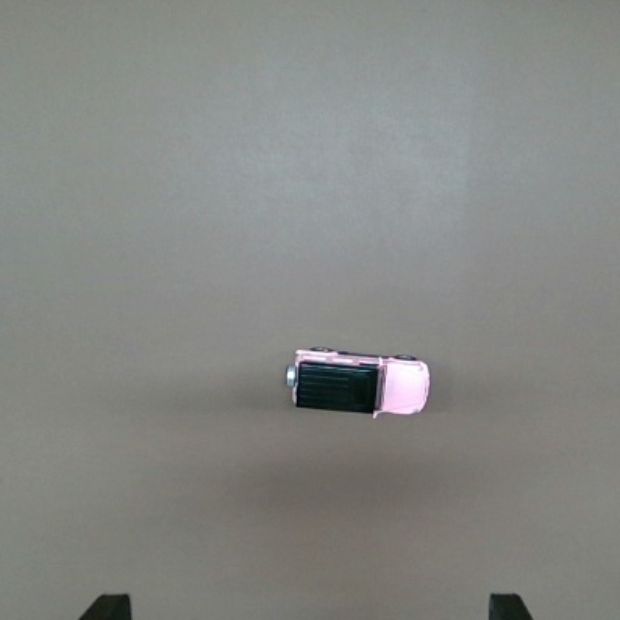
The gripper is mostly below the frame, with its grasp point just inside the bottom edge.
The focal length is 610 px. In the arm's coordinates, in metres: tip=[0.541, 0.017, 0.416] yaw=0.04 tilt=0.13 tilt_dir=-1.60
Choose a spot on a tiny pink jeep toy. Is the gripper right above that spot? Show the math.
Tiny pink jeep toy: pixel (330, 378)
Where the gripper would land: (342, 344)
Gap right in the picture: about -0.011 m
Gap up in the picture: about -0.023 m
Picture right, in the arm's axes = (cos(yaw), sin(yaw)) = (cos(0.04), sin(0.04)) = (0.999, 0.040)
Picture up, in the arm's axes = (-sin(yaw), cos(yaw)) = (-0.040, 0.999)
Move = gap right * picture right + gap up * picture up = -0.011 * (0.999, 0.040) + (-0.023) * (-0.040, 0.999) = (-0.010, -0.023) m
Target = tip + move = (0.541, 0.017) + (-0.010, -0.023) = (0.531, -0.006) m
Length of the move = sqrt((-0.010)^2 + (-0.023)^2) = 0.025 m
Lined up (within 0.02 m)? 0.025 >= 0.02, so no
